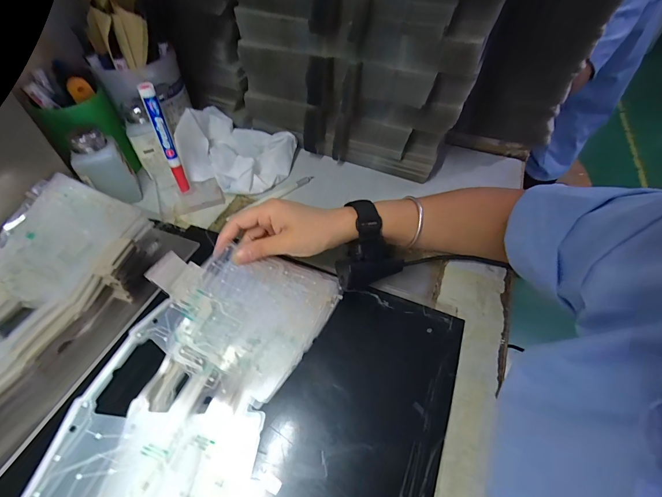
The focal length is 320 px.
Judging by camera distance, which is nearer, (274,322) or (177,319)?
(177,319)

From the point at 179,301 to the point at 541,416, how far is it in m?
0.30

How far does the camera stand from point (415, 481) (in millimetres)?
253

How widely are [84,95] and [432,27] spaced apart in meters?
0.43

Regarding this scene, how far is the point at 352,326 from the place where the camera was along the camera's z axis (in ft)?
1.11

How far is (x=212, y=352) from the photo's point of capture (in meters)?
0.30

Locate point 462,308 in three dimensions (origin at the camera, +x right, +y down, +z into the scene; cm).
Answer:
(14.2, 6.5, 34.9)

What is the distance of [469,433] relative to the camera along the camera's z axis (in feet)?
0.90

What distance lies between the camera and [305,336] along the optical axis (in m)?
0.33

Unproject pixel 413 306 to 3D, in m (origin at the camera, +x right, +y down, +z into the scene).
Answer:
(0.089, 0.063, 0.350)

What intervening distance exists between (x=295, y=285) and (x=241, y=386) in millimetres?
113

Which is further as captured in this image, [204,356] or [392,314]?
[392,314]

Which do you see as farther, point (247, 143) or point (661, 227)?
point (247, 143)

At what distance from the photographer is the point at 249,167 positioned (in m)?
0.46

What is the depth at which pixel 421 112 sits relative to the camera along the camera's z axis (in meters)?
0.40

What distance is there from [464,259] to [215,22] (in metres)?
0.47

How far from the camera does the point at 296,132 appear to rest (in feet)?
1.68

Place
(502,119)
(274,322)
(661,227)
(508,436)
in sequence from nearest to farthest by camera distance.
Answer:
(661,227), (508,436), (274,322), (502,119)

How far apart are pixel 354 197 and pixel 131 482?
437 millimetres

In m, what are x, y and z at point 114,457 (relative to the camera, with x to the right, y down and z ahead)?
(-0.162, 0.156, 0.241)

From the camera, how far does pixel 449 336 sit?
1.072 feet

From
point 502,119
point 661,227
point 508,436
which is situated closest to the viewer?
point 661,227

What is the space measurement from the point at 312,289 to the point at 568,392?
23.2cm
